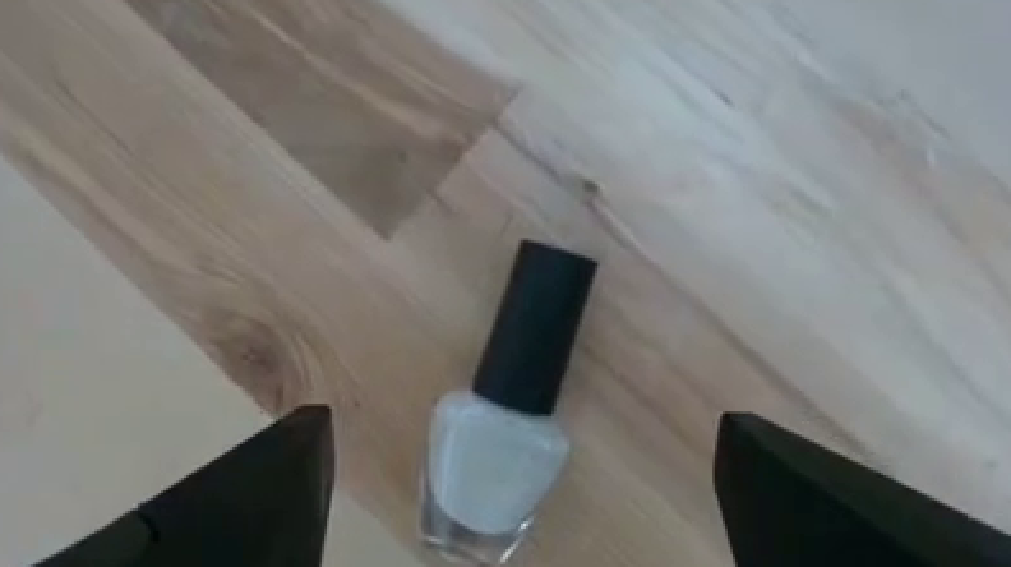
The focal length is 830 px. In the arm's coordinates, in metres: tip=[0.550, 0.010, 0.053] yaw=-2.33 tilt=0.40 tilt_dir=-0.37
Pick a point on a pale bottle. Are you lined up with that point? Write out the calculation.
Pale bottle: at (494, 448)
Spot straight below the gripper: (545, 407)
Offset right in the picture ≈ -0.009 m
Offset up in the picture ≈ -0.008 m
Picture right, in the arm's axes = (cos(yaw), sin(yaw)) = (cos(-2.33), sin(-2.33)) = (-0.688, -0.725)
Picture up, in the arm's axes = (-sin(yaw), cos(yaw)) = (0.725, -0.688)
Move = offset right * picture right + offset up * picture up = -0.009 * (-0.688, -0.725) + (-0.008) * (0.725, -0.688) = (0.000, 0.012) m
Target = tip + move = (0.550, 0.010) + (0.000, 0.012) = (0.550, 0.022) m
Length of the move = sqrt(0.000^2 + 0.012^2) = 0.012 m
Lined up (within 0.02 m)? 0.012 < 0.02, so yes
